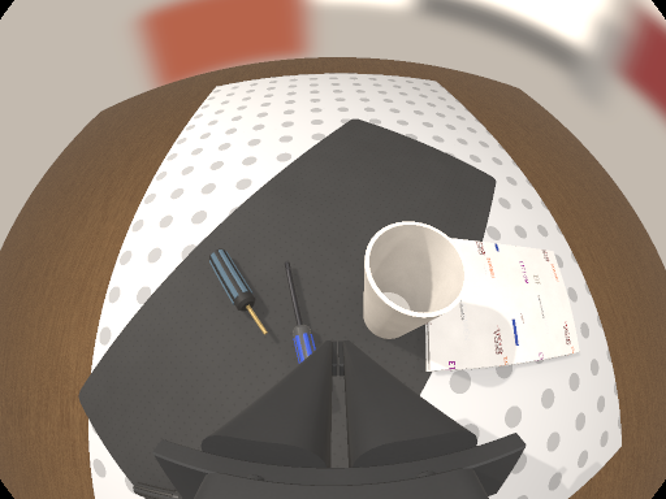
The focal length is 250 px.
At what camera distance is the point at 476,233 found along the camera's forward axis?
0.996 ft

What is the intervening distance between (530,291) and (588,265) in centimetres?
193.0

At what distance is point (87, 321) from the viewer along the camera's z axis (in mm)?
946

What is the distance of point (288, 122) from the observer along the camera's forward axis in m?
0.45

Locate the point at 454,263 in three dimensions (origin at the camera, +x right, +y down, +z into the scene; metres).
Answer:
(0.089, 0.010, 0.170)

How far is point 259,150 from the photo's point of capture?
0.40m

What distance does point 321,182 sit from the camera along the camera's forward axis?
1.145 ft

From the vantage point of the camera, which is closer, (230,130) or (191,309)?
(191,309)

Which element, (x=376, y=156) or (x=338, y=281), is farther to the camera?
(x=376, y=156)

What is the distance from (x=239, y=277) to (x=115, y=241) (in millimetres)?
1728

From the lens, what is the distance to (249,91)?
569 millimetres

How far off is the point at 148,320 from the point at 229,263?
12.6 cm

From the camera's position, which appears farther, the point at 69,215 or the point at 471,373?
the point at 69,215

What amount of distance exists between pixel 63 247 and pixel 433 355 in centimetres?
256.2

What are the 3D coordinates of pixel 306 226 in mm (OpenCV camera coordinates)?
(-32, -28, 304)

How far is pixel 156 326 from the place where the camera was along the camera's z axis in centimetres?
22.6

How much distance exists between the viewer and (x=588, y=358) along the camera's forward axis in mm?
193
